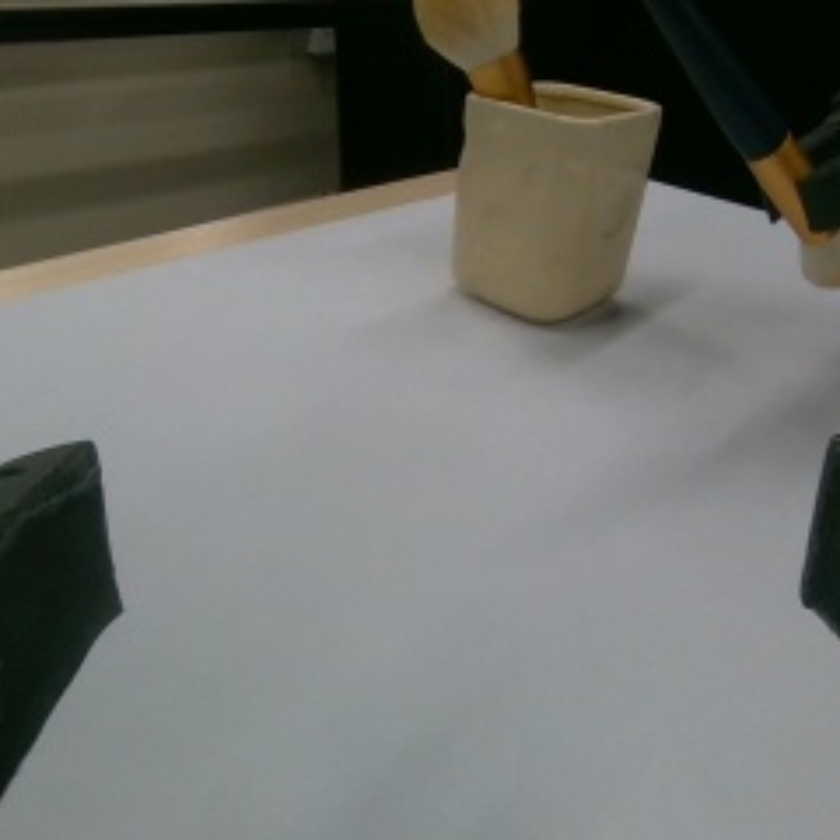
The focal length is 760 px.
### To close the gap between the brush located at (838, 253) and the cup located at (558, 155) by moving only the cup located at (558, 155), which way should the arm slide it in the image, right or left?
right

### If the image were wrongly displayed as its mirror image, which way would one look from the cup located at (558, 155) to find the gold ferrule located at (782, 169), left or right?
left

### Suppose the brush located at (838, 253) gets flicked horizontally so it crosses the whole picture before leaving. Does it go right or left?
left

